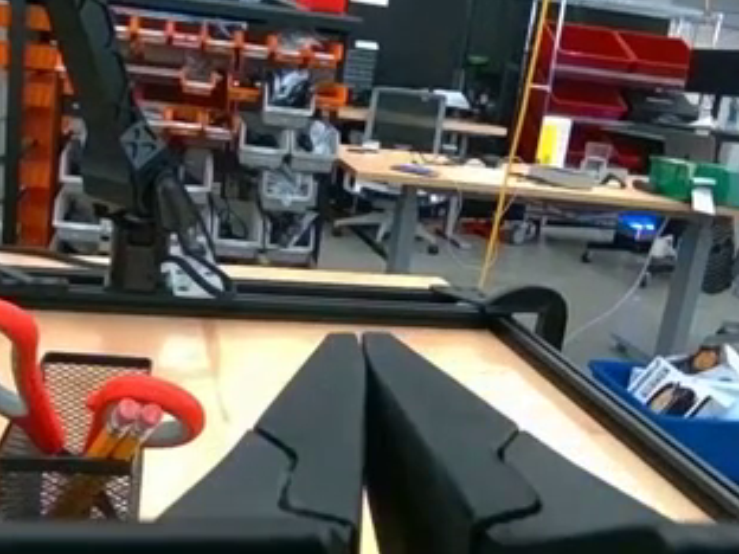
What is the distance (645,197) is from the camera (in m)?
2.655

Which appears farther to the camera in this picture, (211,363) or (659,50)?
(659,50)

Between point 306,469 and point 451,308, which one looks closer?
point 306,469

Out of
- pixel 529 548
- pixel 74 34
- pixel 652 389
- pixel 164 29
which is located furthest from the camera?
pixel 652 389

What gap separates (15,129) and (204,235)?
5.905 ft

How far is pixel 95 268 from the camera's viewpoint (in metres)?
0.739

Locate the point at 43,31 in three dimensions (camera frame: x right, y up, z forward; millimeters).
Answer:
(-1015, 763, 2247)

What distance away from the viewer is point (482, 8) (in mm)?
4533

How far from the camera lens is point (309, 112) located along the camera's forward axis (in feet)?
7.417

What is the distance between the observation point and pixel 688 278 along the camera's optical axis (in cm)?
308.7

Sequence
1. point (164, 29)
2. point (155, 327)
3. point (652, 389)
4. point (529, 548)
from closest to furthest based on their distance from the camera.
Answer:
point (529, 548) < point (155, 327) < point (164, 29) < point (652, 389)

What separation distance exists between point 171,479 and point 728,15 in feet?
18.783

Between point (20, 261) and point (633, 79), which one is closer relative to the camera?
point (20, 261)

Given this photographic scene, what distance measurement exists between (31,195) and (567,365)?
2.055m

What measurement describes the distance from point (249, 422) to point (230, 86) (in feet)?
6.043

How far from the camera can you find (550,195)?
2541mm

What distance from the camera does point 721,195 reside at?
2.746 metres

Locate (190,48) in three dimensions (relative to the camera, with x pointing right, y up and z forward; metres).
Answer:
(-0.530, 0.675, 2.189)

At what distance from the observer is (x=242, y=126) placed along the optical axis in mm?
2210

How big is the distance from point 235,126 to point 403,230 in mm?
793

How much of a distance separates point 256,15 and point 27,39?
2.316 feet

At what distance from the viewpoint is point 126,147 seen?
63.5cm

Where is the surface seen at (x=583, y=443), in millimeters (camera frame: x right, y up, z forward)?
(157, -124, 603)
